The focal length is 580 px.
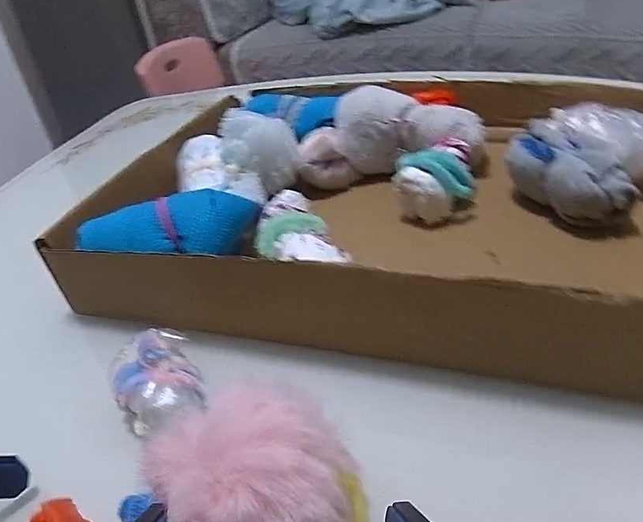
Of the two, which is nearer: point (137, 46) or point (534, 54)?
point (534, 54)

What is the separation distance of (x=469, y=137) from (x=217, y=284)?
171mm

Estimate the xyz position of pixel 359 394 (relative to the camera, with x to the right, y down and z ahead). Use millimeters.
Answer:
(15, 50, 215)

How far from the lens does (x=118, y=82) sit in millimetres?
2128

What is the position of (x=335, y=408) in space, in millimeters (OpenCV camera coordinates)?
(5, 55, 211)

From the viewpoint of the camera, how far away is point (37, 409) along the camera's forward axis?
0.822ft

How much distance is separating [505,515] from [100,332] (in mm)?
225

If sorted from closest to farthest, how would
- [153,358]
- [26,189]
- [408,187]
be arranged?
[153,358] → [408,187] → [26,189]

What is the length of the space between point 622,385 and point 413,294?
0.080 metres

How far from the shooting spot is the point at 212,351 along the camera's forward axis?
0.257 meters

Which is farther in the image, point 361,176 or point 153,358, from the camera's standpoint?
point 361,176

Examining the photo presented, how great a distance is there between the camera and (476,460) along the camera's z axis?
0.178 meters

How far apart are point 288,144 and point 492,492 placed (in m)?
0.239

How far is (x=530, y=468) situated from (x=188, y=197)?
20.7 cm

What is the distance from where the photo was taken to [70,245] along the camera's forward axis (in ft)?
1.031

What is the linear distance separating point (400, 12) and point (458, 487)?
4.030ft

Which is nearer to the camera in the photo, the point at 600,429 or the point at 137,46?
the point at 600,429

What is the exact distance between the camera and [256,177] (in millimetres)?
330

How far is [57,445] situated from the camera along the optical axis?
22.6cm

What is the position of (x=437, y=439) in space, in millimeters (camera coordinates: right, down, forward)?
(40, 60, 189)

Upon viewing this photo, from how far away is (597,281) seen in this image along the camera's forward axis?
23.5cm

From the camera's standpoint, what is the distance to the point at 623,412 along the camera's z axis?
0.179 metres

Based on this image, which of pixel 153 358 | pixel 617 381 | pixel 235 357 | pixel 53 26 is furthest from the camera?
pixel 53 26
